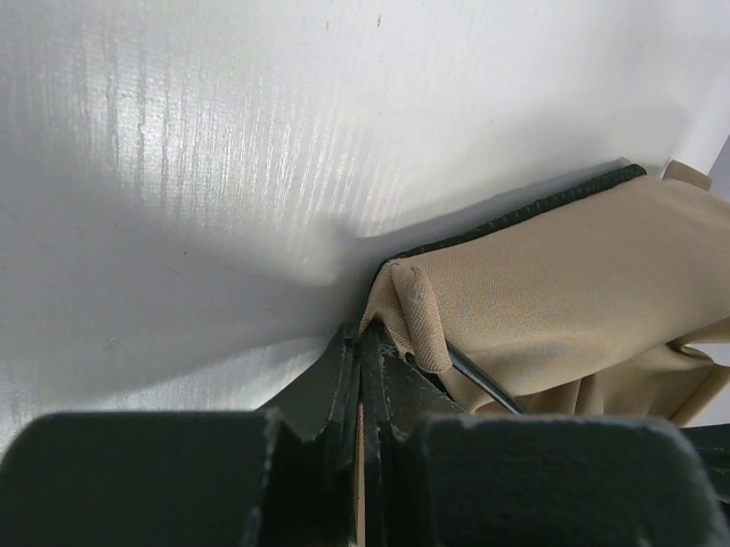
1. Can you tell me whether pixel column 291, row 214 or pixel column 348, row 269 is closer to the camera?
[A] pixel column 291, row 214
[B] pixel column 348, row 269
[A]
2. Is the black pole at pixel column 483, row 382 further back in the scene than pixel column 80, row 196?
[A] Yes
[B] No
[A]
3. Tell me the distance from the camera to pixel column 382, row 375.
[A] 6.1 cm
[B] 9.6 cm
[C] 2.5 cm
[D] 3.9 cm
[B]
